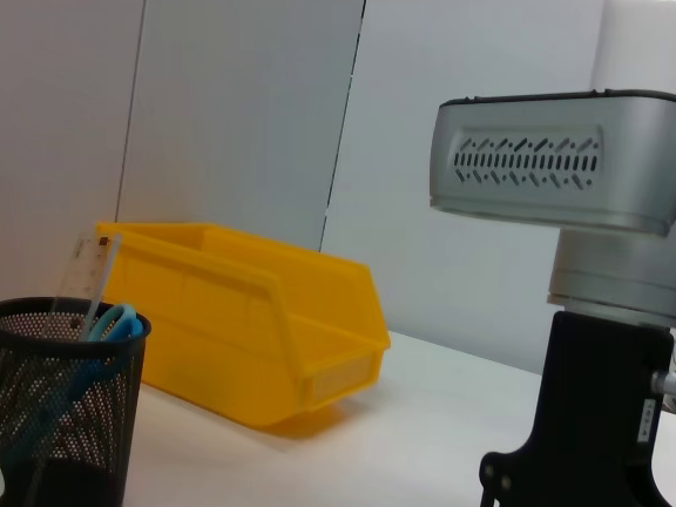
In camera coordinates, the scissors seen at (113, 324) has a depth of 38.4 cm.
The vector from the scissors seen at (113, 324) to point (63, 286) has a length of 4.4 cm.
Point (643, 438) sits 29.8 cm from the camera.
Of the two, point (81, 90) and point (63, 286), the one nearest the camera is point (63, 286).
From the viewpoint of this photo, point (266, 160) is 79.3 cm away.
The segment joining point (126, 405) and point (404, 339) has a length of 55.3 cm.
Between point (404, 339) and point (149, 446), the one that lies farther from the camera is point (404, 339).
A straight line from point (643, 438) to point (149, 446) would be 30.8 cm long.
